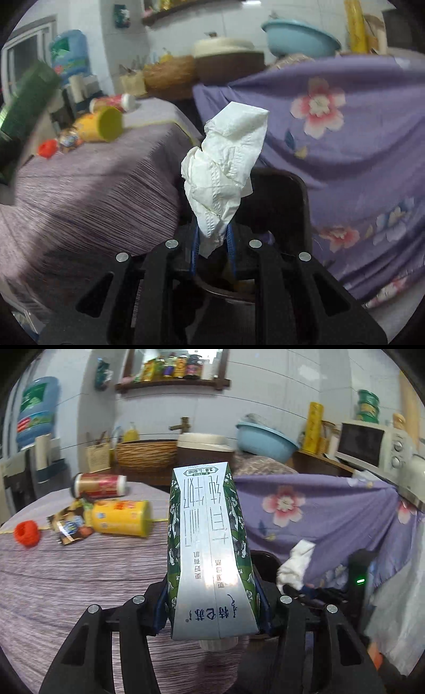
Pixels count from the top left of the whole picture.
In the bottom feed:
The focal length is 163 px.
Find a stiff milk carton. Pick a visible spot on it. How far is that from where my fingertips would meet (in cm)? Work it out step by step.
Where the fingertips would meet: at (212, 570), depth ≈ 13.1 cm
Stiff milk carton: at (207, 548), depth ≈ 9.7 cm
Forward = object depth - fingertip depth = 9.7 - 13.1 = -3.4 cm
Right of the fingertips ≈ -0.3 cm
Down from the fingertips ≈ -2.2 cm
Straight-line distance = sqrt(forward^2 + right^2 + down^2) = sqrt((-3.4)^2 + (-0.3)^2 + (-2.2)^2) = 4.1 cm
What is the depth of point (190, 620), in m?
0.079
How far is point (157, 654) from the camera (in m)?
0.128
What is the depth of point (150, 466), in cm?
65.7
